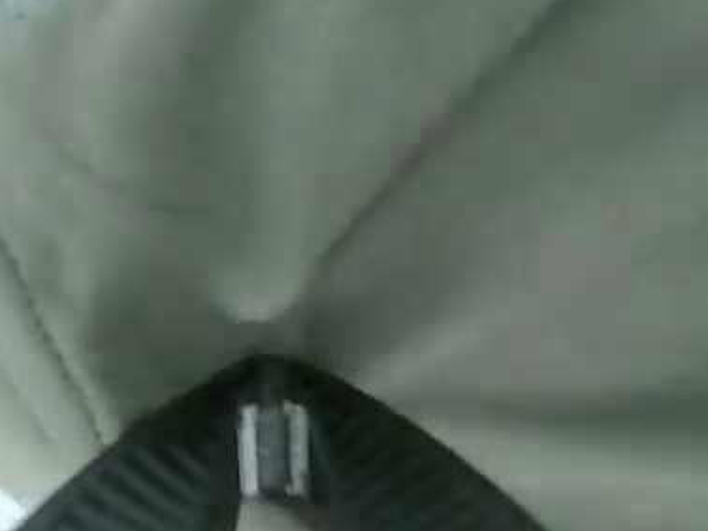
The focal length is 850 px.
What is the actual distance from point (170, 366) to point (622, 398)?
6.2cm

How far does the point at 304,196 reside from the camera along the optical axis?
0.105m

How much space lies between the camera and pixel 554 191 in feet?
0.358

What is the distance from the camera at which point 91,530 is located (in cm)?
9.2

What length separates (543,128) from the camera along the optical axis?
0.349ft

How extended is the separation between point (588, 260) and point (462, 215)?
1.8cm

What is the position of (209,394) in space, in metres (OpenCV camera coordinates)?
(-0.020, 0.017, 0.115)

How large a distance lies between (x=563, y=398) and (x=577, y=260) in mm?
20

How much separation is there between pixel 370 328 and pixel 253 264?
19mm

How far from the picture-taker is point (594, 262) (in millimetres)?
112

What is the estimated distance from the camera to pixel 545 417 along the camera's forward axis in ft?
0.396

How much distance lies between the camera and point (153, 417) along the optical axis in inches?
4.37

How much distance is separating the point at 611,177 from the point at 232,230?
48mm

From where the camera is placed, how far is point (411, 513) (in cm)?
9.6

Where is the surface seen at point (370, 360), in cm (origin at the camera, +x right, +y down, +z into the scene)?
(0.2, 1.3, 11.9)

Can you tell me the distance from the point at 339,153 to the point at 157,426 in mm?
42

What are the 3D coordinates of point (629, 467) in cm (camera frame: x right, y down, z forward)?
(3.9, 2.8, 12.2)

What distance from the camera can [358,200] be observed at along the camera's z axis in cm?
10.8
